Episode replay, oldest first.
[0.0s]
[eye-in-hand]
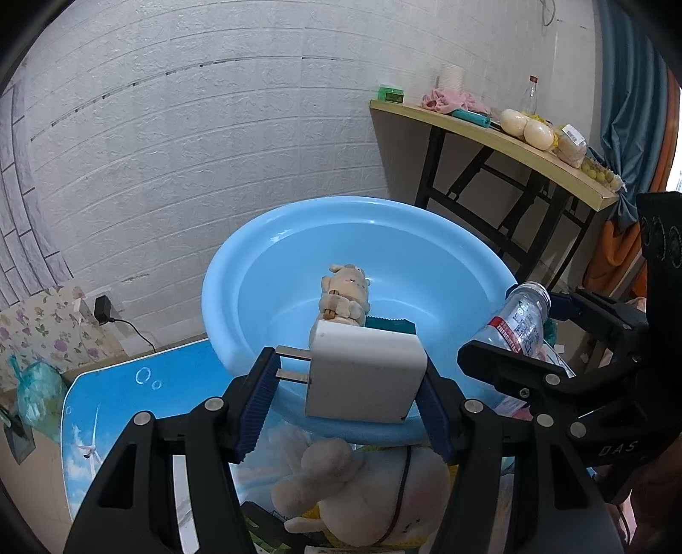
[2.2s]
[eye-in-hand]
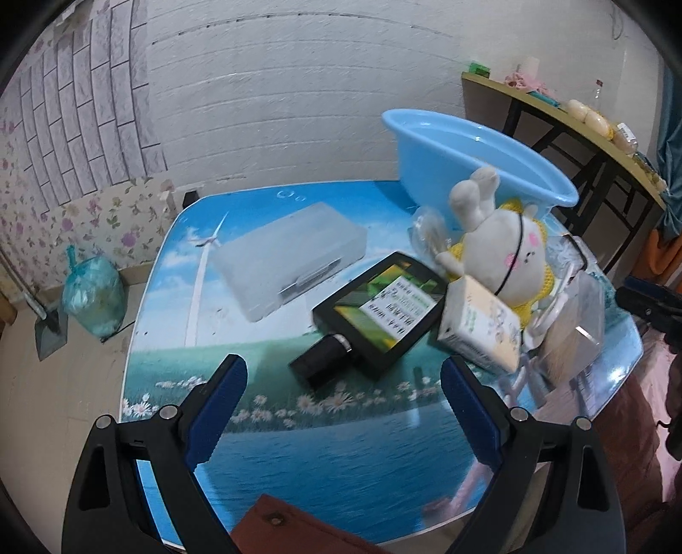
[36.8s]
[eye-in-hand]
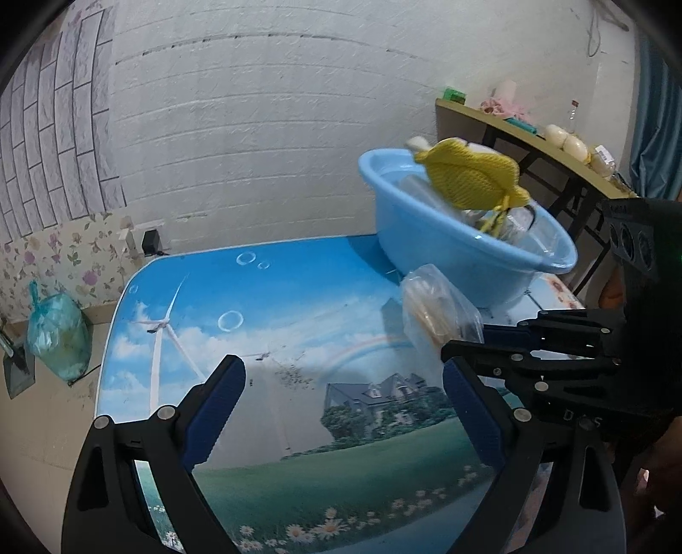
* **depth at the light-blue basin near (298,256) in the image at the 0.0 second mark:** 27.1 cm
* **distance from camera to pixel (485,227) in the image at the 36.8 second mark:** 20.8 cm
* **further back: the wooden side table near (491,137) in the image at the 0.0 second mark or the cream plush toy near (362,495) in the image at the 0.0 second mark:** The wooden side table
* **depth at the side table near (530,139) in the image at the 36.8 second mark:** 38.2 cm
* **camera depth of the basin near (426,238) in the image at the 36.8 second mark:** 19.2 cm
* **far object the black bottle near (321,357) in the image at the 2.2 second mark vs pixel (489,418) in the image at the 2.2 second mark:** The black bottle near (321,357) in the image at the 2.2 second mark
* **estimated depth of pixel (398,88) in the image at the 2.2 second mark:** 57.7 cm
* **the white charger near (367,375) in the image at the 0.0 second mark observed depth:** 9.3 cm
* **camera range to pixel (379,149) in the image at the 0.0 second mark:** 68.1 cm
